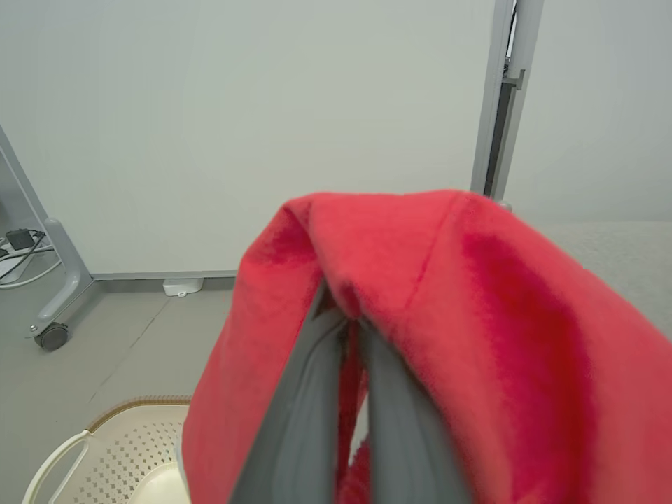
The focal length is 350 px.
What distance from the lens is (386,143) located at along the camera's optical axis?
2.177ft

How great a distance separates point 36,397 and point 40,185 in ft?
1.482

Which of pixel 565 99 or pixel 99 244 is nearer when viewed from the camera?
pixel 565 99

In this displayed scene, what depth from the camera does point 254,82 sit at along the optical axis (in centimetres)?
62.1

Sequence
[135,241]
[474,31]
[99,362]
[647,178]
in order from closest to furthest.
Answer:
[474,31]
[647,178]
[99,362]
[135,241]

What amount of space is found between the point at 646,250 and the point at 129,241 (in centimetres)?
97.3

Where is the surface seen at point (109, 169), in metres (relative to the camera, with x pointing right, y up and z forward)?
(-0.479, 0.175, 0.737)

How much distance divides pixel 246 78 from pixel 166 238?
425 mm

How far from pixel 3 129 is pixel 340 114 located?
696 mm

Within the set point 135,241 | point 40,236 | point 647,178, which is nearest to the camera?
point 647,178

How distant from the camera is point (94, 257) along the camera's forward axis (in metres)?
0.877

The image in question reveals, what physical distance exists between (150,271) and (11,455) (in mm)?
436

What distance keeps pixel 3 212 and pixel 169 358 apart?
56.03 inches

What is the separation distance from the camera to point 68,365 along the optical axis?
757 millimetres

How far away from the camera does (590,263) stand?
33.9 centimetres

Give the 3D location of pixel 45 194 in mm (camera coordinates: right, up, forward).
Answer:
(-654, 130, 783)

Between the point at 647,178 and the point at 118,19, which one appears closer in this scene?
the point at 118,19

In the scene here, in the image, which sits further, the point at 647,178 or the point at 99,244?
the point at 99,244

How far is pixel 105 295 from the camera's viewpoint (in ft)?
3.134

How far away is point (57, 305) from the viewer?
817 mm

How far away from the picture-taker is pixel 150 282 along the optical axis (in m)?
0.986

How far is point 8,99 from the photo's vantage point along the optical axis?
66.7 centimetres

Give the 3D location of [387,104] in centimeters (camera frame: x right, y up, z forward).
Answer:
(9.4, 27.3, 62.4)
